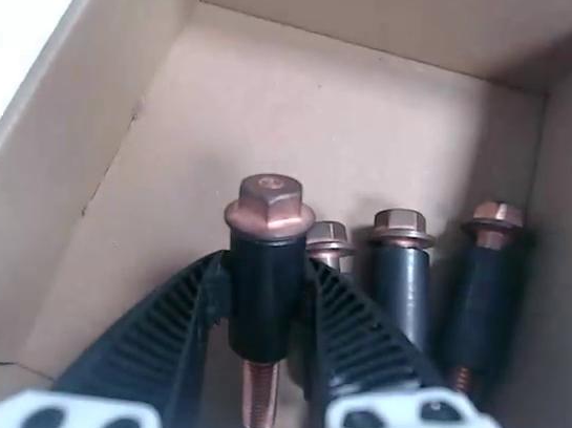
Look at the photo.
Estimate the true distance between the spot at (108,89) and the cardboard box @ (71,190). Reply in plain English.
About 3.7 cm apart.
Estimate the true distance between the spot at (428,63) and the spot at (357,88). Reply in plain English.
About 3.1 cm apart.
Estimate the true distance between the spot at (452,240) and the spot at (361,356). Reply in plain English.
About 8.6 cm apart.
